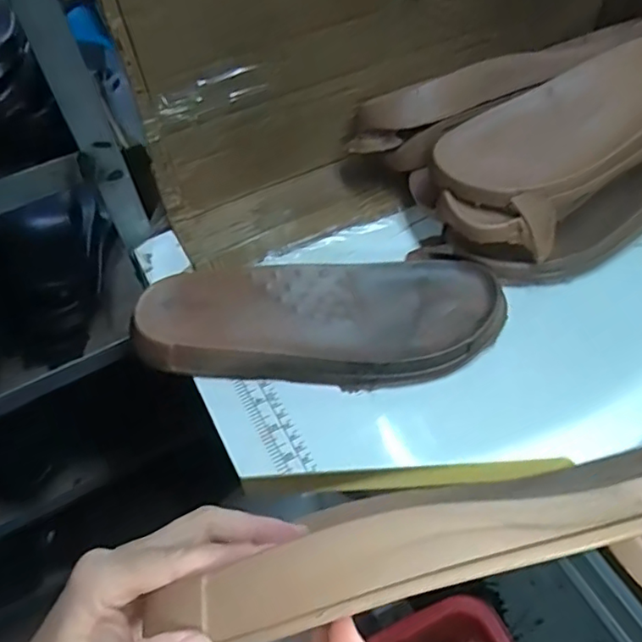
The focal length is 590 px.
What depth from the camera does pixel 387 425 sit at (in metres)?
0.437

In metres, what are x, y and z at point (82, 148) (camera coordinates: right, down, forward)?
(-0.187, -0.135, 0.465)

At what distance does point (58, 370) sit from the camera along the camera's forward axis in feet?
2.027

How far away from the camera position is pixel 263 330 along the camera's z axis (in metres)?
0.454

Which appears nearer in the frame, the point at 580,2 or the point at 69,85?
the point at 69,85

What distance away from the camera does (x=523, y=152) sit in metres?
0.477

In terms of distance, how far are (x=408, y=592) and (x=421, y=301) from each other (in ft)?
0.913

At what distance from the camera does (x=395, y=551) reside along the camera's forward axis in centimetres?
23.6

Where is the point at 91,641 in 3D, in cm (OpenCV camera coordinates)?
(-9.9, 13.9, 25.6)

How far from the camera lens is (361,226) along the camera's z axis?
54.8 cm

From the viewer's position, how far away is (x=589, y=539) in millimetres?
215

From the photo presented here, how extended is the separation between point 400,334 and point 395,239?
118mm

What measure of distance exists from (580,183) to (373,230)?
0.177 metres

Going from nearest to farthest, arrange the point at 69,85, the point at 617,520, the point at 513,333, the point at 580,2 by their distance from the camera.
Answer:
the point at 617,520 < the point at 69,85 < the point at 513,333 < the point at 580,2

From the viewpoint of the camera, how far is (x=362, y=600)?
23.3 centimetres

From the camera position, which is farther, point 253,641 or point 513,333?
point 513,333

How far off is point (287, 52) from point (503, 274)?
270 millimetres

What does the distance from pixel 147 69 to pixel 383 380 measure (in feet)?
1.003

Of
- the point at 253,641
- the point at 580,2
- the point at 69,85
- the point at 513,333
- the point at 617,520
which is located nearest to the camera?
the point at 617,520

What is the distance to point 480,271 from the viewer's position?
48.5cm

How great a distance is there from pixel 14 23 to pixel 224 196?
21.8 cm

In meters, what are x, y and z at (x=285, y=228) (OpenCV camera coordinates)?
(-0.033, -0.086, 0.549)
